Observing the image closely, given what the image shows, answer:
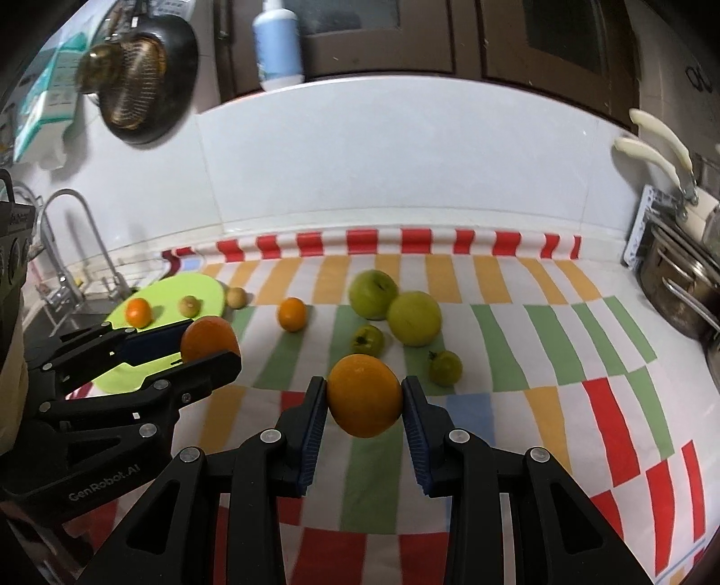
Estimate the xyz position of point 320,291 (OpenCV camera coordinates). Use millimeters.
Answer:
(-53, -22, 333)

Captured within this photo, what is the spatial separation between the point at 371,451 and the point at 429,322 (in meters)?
0.116

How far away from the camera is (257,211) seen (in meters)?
0.382

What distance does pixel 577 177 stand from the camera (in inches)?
11.58

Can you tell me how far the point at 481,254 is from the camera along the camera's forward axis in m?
0.375

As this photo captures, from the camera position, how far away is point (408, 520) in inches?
5.52

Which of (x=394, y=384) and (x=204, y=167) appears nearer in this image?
(x=394, y=384)

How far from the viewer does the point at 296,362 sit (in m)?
0.252

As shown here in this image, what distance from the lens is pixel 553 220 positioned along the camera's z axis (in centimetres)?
34.8

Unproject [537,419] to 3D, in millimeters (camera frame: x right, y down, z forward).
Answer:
(143, 90, 183)

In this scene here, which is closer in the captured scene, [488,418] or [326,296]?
[488,418]

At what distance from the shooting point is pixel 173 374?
0.098 meters

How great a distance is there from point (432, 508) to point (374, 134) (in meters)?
0.390

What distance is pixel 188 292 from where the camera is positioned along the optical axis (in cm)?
33.9

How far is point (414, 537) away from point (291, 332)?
0.223 metres

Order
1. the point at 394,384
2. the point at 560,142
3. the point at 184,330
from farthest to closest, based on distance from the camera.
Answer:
the point at 560,142 > the point at 184,330 > the point at 394,384

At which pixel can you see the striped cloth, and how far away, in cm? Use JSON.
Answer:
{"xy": [518, 342], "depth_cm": 24.8}

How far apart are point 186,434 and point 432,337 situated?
0.237 meters
